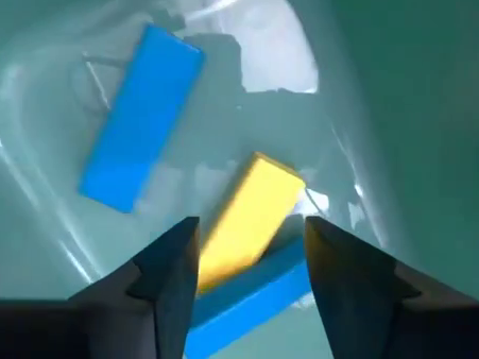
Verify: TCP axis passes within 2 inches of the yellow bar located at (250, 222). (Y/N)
Y

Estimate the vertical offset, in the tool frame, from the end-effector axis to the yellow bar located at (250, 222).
0.8 inches down

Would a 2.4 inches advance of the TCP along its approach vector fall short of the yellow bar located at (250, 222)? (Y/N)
N

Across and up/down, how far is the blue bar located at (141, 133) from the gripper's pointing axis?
1.6 inches left, 0.8 inches up

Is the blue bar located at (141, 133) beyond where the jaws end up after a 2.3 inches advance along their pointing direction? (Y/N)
N

